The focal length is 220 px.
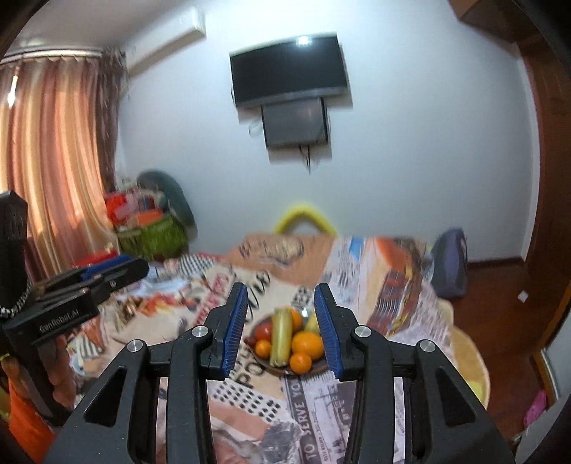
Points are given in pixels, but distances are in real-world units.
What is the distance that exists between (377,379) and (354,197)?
1.43 m

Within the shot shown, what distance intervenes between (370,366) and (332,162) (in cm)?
139.9

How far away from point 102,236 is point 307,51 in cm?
199.7

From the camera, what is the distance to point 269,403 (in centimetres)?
28.8

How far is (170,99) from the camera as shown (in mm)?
1398

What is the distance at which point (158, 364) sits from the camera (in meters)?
0.06

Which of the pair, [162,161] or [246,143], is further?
[162,161]

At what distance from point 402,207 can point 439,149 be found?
49.3 cm

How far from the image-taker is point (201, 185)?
1613 mm

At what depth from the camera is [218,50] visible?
1.17m

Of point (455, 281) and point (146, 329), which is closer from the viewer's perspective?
point (146, 329)

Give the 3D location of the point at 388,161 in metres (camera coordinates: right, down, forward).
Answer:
(0.698, -0.476, 1.220)

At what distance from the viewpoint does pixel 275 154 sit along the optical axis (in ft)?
4.58

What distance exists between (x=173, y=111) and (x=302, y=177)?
1.18 meters

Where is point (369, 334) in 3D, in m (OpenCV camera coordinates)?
(0.035, 0.037, 0.073)

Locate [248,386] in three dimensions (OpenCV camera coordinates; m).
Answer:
(-0.054, 0.268, 0.329)

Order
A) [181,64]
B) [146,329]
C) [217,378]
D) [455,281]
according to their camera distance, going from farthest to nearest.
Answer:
[181,64] > [455,281] > [146,329] > [217,378]

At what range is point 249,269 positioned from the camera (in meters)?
0.67

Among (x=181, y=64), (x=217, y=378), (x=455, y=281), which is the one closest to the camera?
(x=217, y=378)

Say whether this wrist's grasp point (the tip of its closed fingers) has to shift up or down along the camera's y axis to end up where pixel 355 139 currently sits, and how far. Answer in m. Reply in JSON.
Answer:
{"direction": "up", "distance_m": 0.645}

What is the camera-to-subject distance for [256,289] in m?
0.58

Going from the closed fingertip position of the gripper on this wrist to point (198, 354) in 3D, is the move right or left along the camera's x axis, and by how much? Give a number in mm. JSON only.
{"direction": "left", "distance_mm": 30}

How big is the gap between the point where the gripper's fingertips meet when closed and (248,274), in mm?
540

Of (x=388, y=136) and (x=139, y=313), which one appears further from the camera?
(x=388, y=136)

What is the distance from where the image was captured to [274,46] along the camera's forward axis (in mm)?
1033

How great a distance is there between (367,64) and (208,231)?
171.8 cm

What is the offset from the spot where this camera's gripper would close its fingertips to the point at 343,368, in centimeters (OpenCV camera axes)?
(2.1, 0.9, -6.6)
